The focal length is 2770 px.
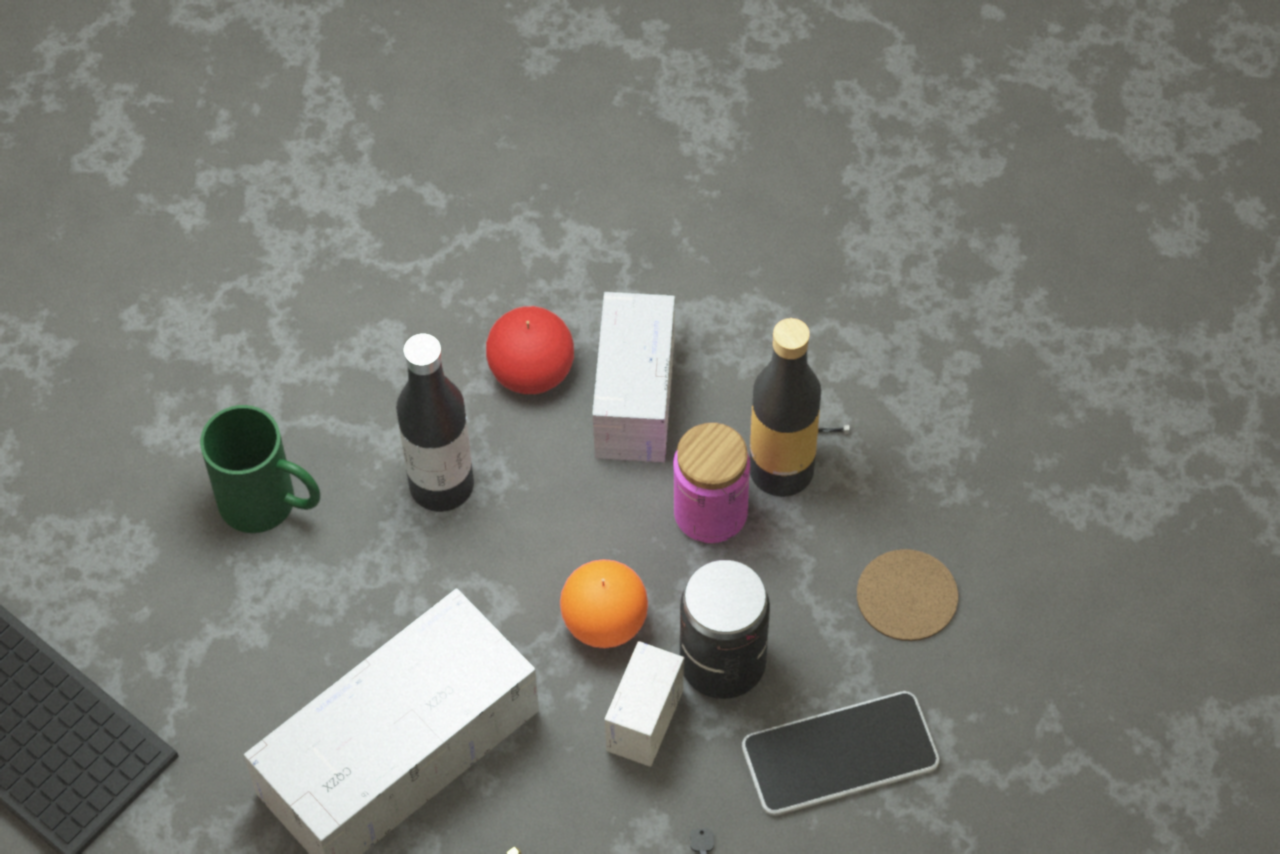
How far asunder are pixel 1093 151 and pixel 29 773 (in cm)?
117.9

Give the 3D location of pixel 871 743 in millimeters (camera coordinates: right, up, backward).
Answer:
(201, -274, -2397)

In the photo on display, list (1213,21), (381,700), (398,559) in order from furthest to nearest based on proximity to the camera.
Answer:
(1213,21) → (398,559) → (381,700)

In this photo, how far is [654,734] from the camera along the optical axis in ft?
7.73

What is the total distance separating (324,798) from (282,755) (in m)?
0.05

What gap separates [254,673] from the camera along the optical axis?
8.022ft

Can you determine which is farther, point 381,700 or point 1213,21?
point 1213,21

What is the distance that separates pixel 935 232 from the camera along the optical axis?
267.9 centimetres

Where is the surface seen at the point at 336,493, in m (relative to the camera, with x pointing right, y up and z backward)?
(-0.278, -0.061, -2.537)

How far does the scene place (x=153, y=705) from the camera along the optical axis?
2430 millimetres

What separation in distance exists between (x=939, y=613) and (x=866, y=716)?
4.86 inches

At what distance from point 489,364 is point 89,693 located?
1.543 ft

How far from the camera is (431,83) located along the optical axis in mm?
2776

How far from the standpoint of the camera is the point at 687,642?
236.5cm

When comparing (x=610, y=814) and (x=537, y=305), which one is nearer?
(x=610, y=814)

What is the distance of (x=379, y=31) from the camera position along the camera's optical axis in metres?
2.81

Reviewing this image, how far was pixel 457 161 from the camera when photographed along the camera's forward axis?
8.946 ft

